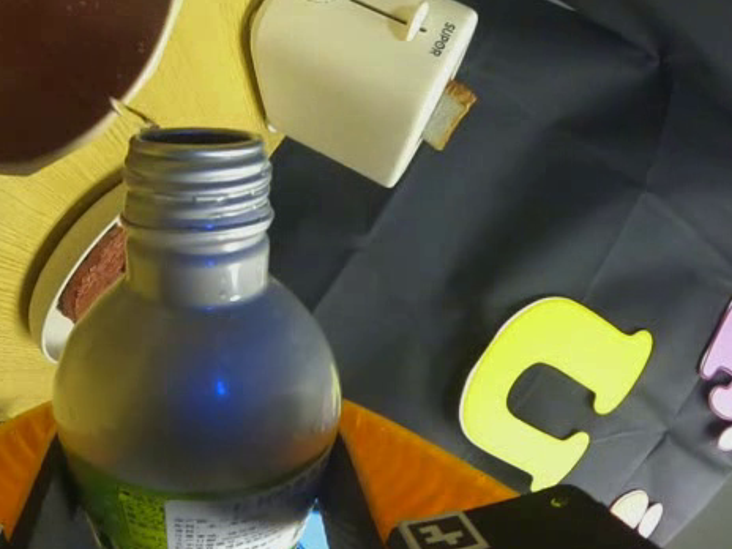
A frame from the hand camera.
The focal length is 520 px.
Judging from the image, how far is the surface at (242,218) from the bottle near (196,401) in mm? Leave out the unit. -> 39
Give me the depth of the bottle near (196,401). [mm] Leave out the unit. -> 88
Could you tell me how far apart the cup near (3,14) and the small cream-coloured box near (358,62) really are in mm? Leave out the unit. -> 277
